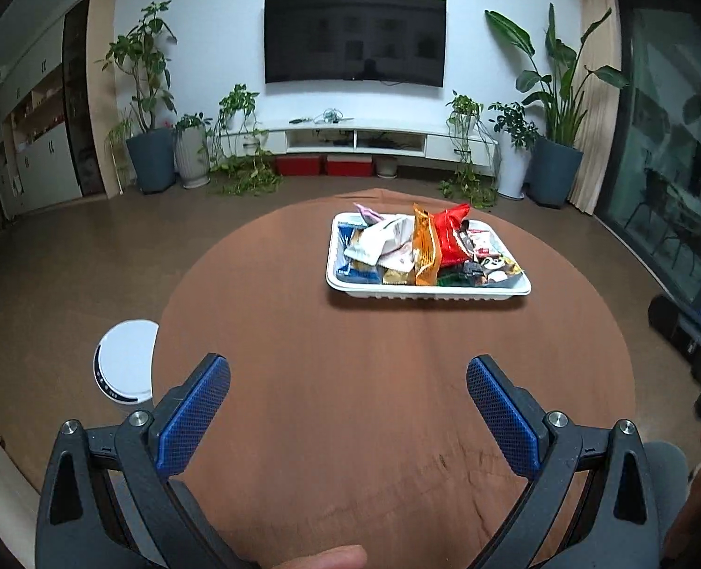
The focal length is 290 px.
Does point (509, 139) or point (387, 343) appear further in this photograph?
point (509, 139)

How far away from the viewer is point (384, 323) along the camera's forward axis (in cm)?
32.0

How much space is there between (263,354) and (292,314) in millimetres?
66

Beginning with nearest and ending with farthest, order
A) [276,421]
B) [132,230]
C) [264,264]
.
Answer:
[276,421] < [264,264] < [132,230]

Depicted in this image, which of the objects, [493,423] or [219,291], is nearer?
[493,423]

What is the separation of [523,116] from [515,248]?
7.358 feet

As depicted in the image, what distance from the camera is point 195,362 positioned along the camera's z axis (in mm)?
260

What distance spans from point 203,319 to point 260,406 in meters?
0.143

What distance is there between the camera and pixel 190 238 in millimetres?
1441

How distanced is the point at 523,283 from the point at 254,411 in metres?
0.354

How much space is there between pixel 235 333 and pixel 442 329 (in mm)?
234

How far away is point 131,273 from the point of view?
117.8cm

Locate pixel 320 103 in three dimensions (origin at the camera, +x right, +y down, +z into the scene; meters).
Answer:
(-0.231, -1.374, 1.860)

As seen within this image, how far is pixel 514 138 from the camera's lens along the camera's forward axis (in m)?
1.719

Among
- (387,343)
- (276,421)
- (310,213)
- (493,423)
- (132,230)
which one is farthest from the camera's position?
(132,230)

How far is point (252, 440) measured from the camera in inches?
8.02

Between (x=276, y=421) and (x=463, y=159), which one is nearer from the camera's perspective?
(x=276, y=421)

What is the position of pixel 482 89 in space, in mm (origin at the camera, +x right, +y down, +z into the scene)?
(1053, -1541, 1708)

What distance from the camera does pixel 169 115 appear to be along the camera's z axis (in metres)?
1.722

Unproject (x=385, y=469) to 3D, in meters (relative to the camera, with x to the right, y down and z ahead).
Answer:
(0.027, 0.146, 0.189)

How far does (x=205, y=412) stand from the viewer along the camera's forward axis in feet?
0.265

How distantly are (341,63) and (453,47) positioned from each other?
0.892 metres

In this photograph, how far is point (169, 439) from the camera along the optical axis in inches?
2.22
